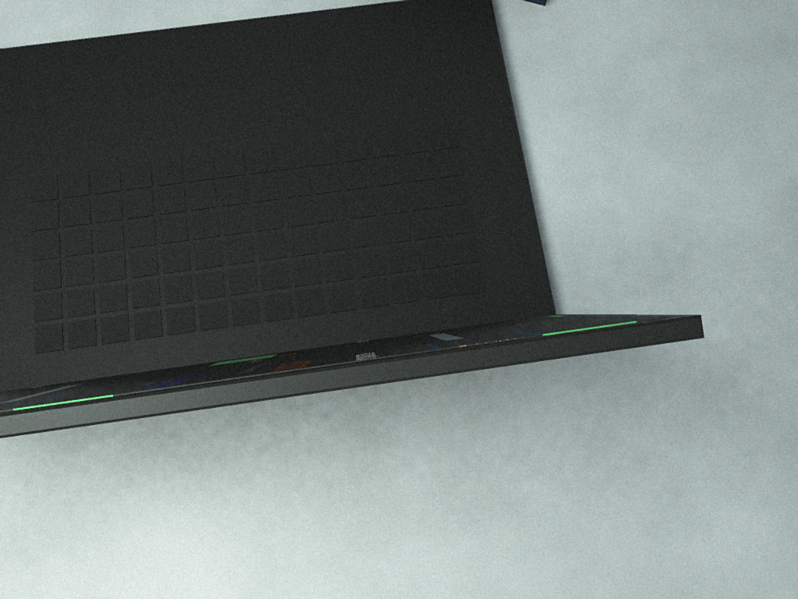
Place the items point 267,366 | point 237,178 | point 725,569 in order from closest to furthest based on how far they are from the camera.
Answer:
1. point 267,366
2. point 725,569
3. point 237,178

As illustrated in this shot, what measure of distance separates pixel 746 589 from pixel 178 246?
1.238 ft

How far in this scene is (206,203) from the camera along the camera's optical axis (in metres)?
0.512

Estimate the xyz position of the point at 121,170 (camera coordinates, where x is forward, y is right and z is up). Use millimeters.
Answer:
(519, -171, 79)

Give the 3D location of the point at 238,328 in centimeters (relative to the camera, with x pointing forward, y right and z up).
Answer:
(49.1, -9.4, -1.7)

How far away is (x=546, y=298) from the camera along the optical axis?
0.498 meters

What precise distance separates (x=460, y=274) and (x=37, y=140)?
27.6cm

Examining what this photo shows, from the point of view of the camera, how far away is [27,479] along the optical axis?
47.7cm

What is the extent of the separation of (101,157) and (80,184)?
0.83 inches

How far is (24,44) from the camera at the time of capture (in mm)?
557

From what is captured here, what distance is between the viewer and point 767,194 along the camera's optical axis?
531mm

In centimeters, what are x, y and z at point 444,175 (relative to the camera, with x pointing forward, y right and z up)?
(51.9, 2.8, 7.6)

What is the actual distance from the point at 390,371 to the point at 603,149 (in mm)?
315

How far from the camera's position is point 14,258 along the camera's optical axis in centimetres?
50.2

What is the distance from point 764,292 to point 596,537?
0.182 meters

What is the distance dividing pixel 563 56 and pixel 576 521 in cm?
29.8

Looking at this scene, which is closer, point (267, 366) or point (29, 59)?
point (267, 366)

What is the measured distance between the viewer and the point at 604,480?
1.575ft

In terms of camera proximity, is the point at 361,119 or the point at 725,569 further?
the point at 361,119

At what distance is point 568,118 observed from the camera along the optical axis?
21.46 inches

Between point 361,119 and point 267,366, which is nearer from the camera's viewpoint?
point 267,366

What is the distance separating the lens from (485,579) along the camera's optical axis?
0.464 m

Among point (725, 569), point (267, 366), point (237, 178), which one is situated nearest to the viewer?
point (267, 366)
